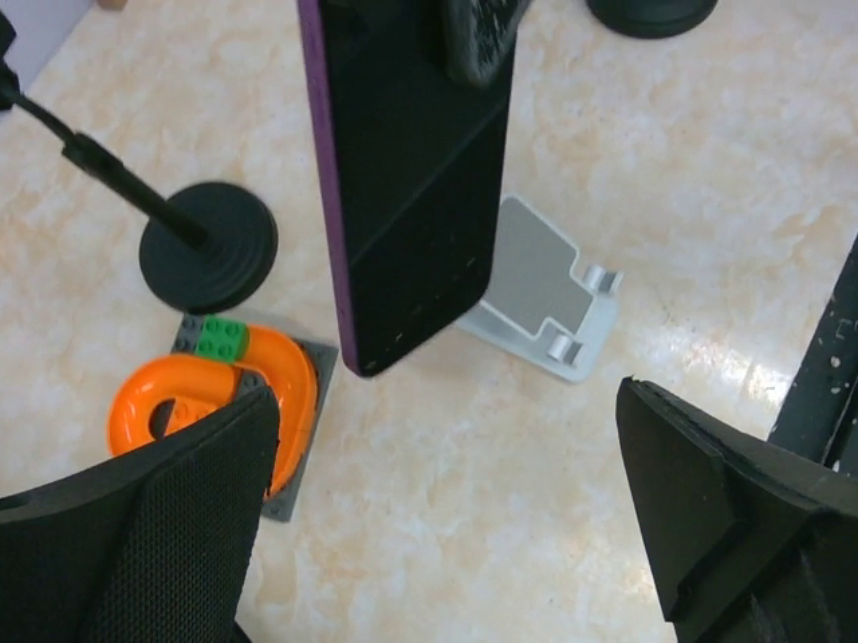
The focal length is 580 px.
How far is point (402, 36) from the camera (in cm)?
13.7
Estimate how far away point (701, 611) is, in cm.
10.3
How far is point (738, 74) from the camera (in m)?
0.456
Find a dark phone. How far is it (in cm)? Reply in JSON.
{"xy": [410, 127], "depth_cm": 15.4}
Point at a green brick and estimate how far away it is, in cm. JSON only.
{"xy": [221, 344], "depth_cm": 41.3}
